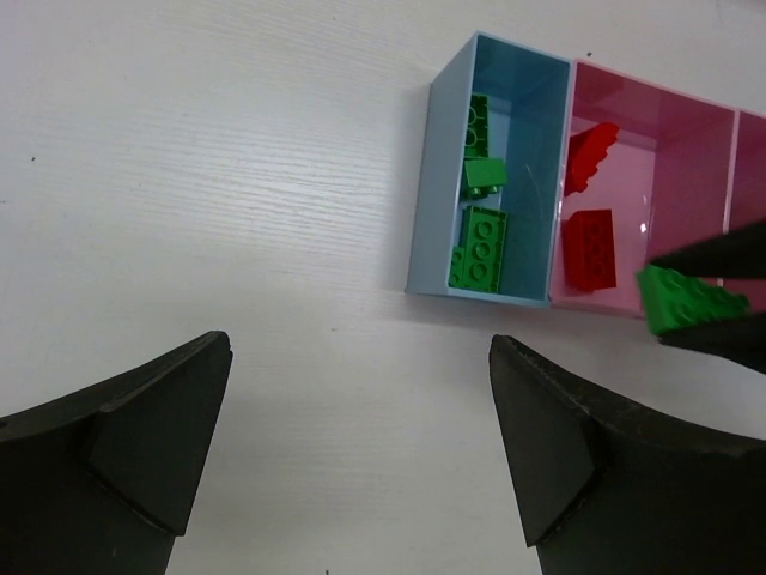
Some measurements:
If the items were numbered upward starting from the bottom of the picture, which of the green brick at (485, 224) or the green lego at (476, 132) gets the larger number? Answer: the green lego
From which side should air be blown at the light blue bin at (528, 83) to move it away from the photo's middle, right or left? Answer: left
